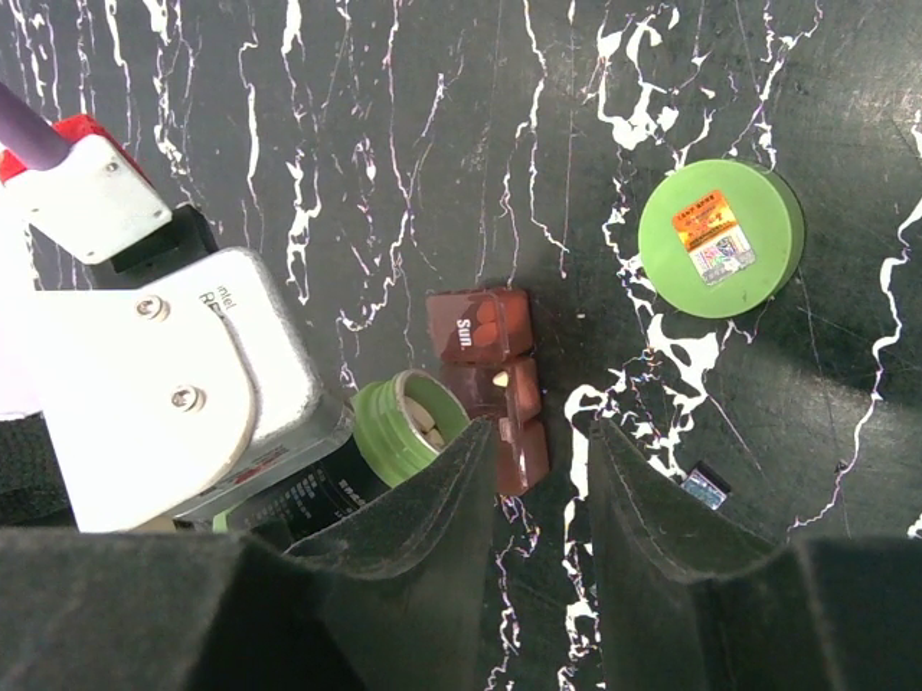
The breadth of the green cap at (x=722, y=223) is about 5 cm.
From the camera's viewpoint, the closer of the green cap at (x=722, y=223) and the red pill box at (x=476, y=317) is the green cap.
The red pill box at (x=476, y=317) is approximately 3 cm in width.
The object referred to as the red pill box at (x=476, y=317) is roughly 4 cm long.
